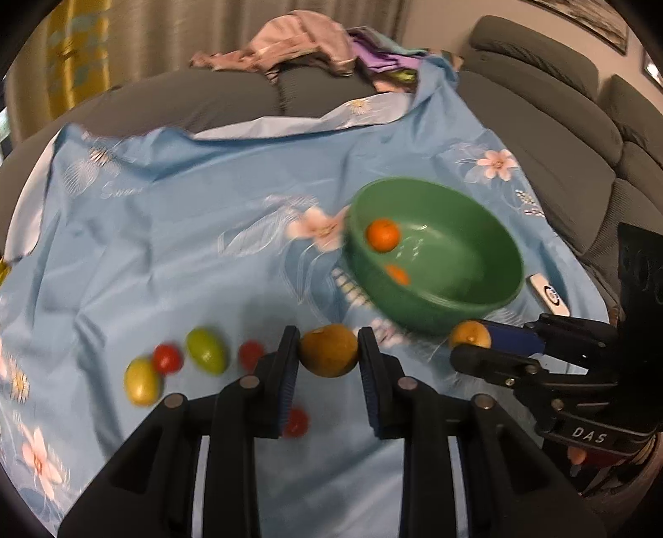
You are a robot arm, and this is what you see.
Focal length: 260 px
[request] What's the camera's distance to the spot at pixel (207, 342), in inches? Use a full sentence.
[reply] The distance from the camera to the spot at pixel (207, 342) is 7.4 in.
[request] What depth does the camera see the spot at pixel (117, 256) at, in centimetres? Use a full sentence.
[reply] The estimated depth of the spot at pixel (117, 256) from the camera is 22.6 cm.
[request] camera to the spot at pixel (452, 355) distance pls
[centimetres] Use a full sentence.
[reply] In camera coordinates, the spot at pixel (452, 355) has a depth of 12.6 cm.
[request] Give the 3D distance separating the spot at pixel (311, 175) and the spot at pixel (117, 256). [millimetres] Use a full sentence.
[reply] As the crow flies, the spot at pixel (311, 175) to the spot at pixel (117, 256) is 324 mm.
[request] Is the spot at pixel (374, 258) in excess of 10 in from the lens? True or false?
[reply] False.
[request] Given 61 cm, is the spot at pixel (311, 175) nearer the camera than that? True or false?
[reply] True.
